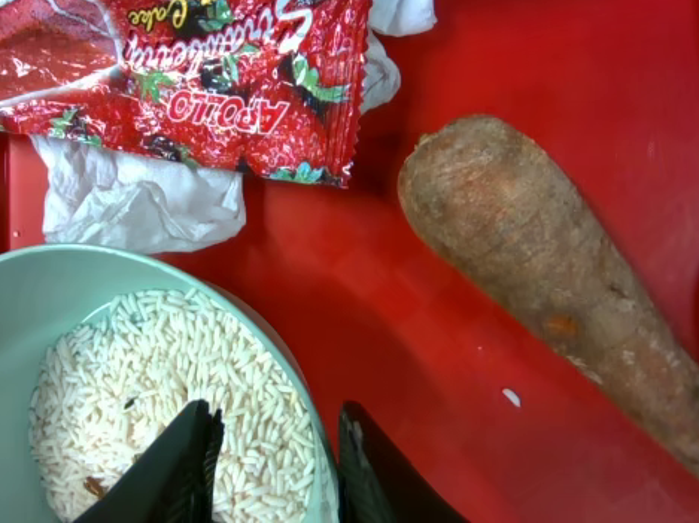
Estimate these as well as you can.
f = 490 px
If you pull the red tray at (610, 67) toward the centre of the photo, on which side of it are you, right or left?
Left.
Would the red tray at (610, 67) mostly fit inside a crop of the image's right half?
Yes.
